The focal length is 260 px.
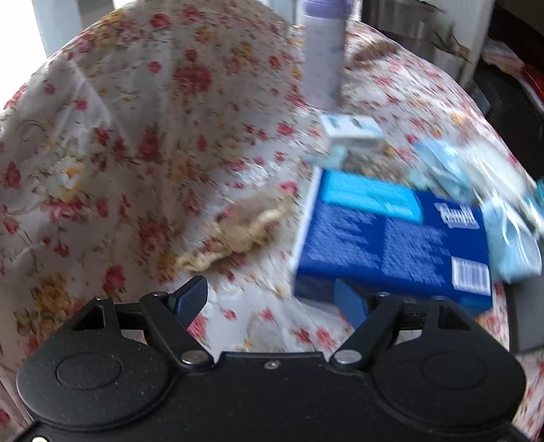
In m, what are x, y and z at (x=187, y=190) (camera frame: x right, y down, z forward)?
(-0.082, -0.029, 0.242)

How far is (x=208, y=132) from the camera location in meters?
0.26

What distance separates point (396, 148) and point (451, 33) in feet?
3.30

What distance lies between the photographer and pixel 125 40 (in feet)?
0.51

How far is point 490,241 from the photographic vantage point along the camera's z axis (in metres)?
0.16

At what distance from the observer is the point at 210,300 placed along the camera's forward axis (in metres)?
0.20

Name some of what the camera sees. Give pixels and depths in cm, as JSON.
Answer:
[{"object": "floral cloth", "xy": [138, 138], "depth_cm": 17.4}]

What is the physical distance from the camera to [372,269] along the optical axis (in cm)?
14.9

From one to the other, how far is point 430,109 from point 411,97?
43 mm

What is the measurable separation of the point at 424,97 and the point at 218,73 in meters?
0.37

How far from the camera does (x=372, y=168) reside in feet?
0.70

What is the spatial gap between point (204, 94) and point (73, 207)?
6.82 inches

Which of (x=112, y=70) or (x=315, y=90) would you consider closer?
(x=112, y=70)

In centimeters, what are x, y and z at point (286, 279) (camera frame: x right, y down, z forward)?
(1.1, 4.7, 20.4)

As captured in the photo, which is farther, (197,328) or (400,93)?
(400,93)

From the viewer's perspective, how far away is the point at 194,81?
0.730ft

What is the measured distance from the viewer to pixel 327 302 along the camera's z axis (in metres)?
0.19

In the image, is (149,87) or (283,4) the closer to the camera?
(149,87)
